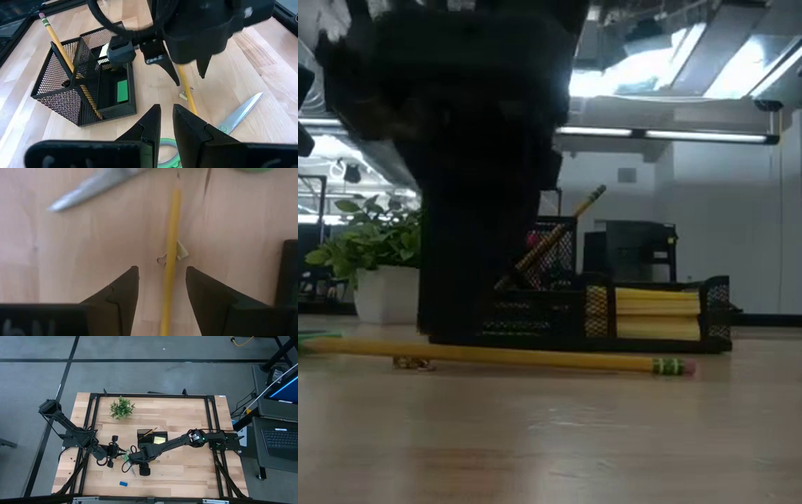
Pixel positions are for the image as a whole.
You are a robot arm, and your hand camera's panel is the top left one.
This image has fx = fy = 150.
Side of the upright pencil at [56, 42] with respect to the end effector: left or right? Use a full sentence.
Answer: Relative to the end effector, the upright pencil at [56, 42] falls on the left.
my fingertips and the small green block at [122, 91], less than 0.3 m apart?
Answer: Yes.
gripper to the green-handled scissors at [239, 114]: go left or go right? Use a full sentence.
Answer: Aligning the TCP with the green-handled scissors at [239, 114] requires a shift to the right.
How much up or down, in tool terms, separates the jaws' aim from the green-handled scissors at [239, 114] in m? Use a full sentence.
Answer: In the tool frame, the up-or-down offset from the tool line to the green-handled scissors at [239, 114] is 0.050 m down.
